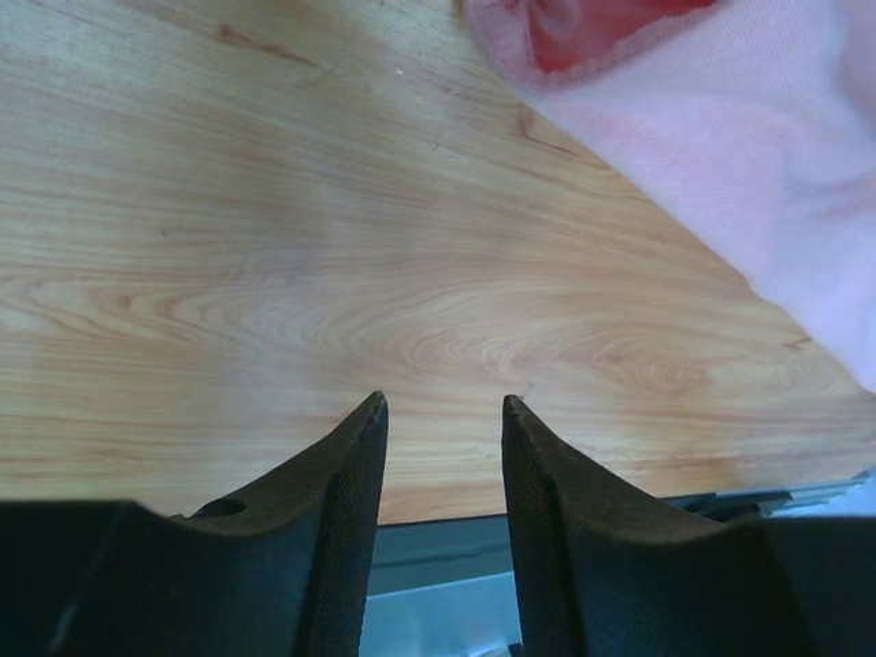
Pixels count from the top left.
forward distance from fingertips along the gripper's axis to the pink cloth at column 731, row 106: 6 centimetres
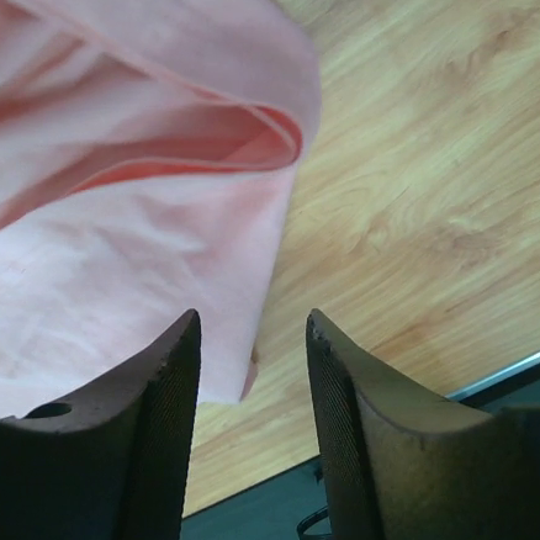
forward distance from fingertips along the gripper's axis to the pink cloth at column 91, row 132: 10 centimetres
